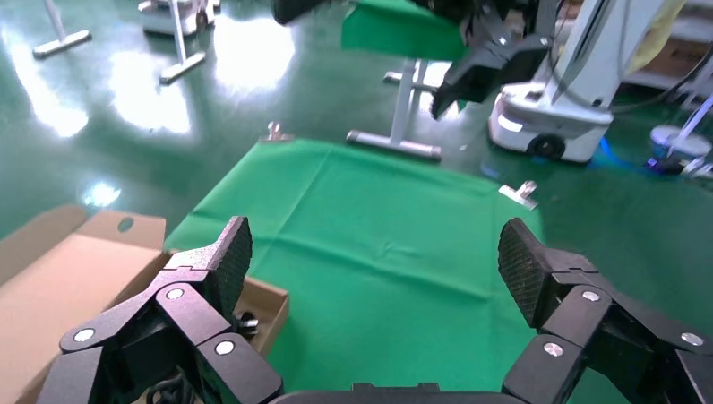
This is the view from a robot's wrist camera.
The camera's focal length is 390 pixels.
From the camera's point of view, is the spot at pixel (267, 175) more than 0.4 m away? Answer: Yes
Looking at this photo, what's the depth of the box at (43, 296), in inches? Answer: Roughly 18.8 in.
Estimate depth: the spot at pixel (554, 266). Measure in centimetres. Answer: About 12.1 cm from the camera.
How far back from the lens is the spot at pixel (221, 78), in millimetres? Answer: Roughly 2357 mm from the viewpoint.
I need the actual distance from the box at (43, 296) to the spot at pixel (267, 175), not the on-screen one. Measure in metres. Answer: Around 0.376 m.
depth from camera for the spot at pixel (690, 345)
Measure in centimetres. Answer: It's about 9.0 cm away.
